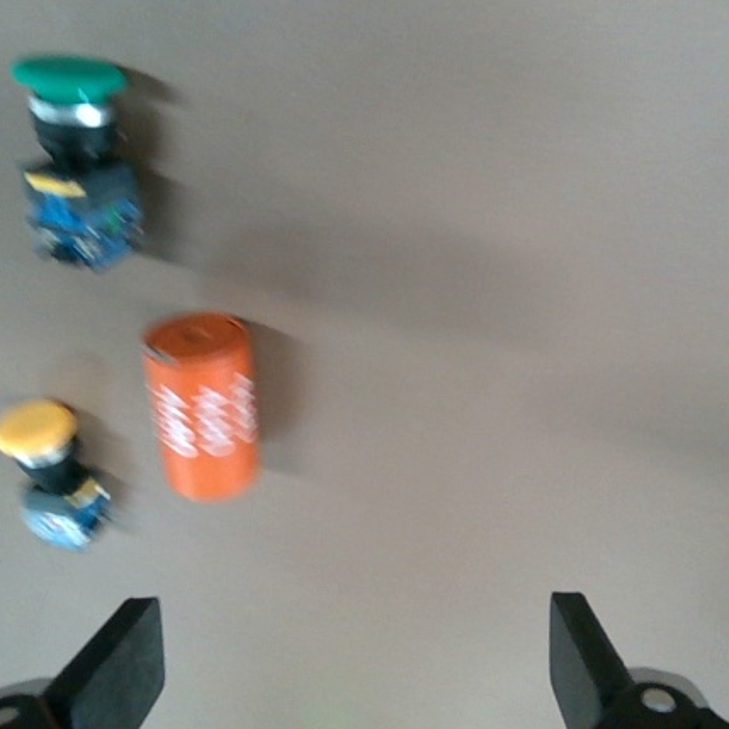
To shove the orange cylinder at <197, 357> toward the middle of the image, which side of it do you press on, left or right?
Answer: Left.
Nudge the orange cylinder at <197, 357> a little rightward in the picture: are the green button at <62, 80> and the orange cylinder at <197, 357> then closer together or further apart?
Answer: Further apart.
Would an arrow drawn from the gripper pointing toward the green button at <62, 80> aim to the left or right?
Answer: Left.
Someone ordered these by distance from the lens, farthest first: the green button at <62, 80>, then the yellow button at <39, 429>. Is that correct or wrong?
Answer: Wrong.
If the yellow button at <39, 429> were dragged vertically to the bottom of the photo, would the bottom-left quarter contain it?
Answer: Yes.
